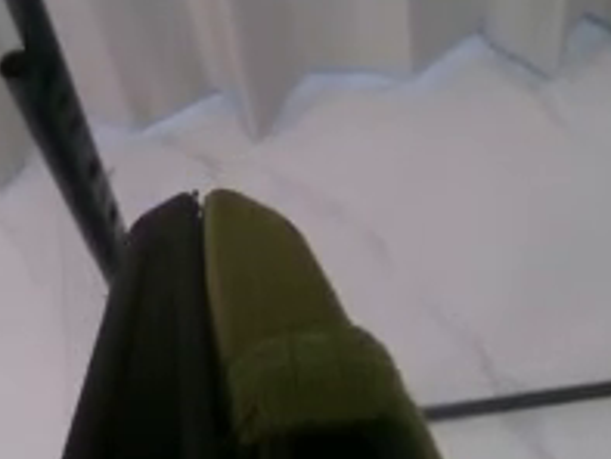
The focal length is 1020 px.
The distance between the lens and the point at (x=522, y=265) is 1.35 m.
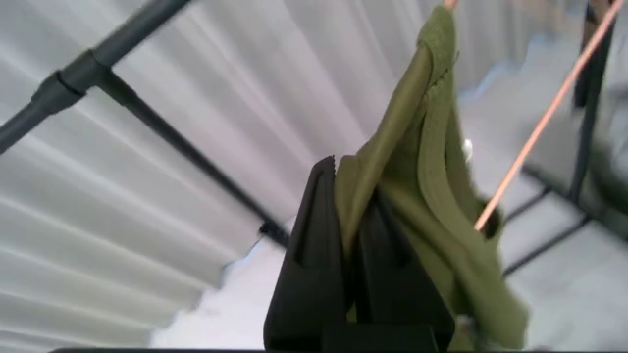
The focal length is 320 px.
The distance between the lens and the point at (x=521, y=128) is 1.29 m.
